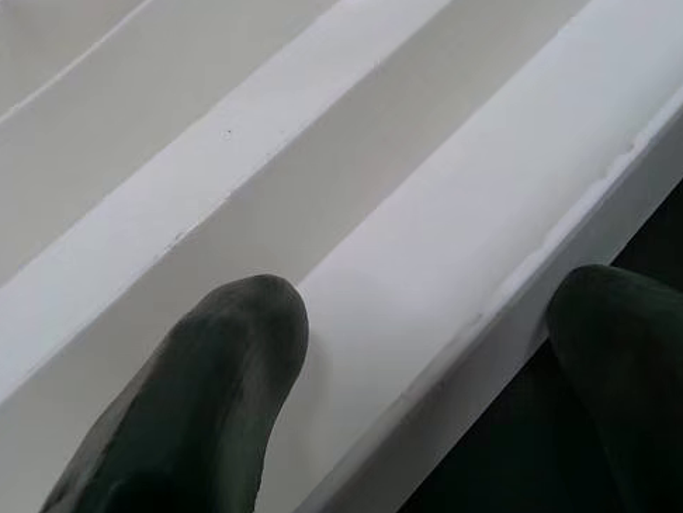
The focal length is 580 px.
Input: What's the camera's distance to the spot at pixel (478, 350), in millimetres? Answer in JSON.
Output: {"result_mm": 89}
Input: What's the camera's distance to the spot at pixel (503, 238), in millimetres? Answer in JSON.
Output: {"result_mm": 114}
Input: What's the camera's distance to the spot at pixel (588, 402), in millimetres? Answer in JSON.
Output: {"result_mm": 85}
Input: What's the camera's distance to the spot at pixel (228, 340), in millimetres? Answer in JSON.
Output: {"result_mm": 72}
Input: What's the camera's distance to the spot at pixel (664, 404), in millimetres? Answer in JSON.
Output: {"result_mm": 65}
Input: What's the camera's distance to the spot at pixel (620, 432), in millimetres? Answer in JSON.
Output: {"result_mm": 75}
